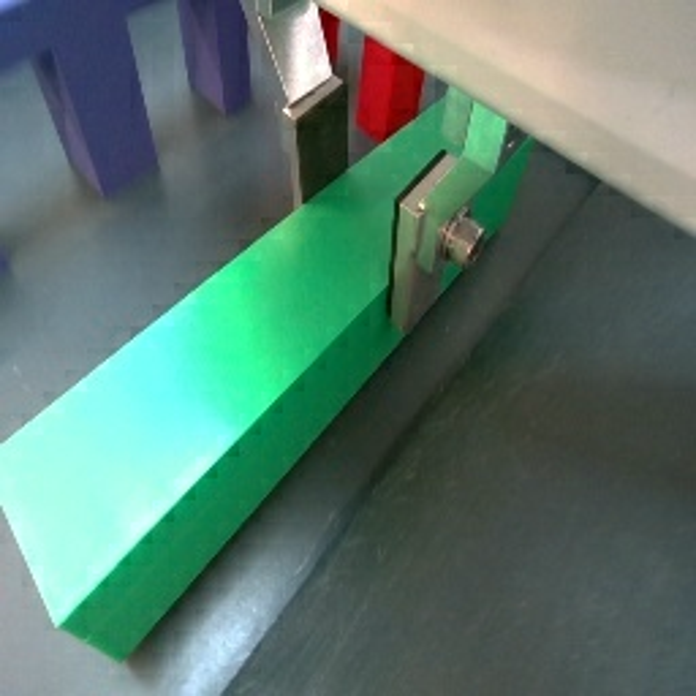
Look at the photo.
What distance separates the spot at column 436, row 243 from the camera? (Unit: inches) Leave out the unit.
4.6
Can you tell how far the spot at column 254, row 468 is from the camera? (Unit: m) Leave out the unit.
0.123
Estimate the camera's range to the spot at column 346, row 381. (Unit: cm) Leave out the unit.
14.5
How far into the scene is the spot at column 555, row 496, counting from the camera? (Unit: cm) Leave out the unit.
9.8
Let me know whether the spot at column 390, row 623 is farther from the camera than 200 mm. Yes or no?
no
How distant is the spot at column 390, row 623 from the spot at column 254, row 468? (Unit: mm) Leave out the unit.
50
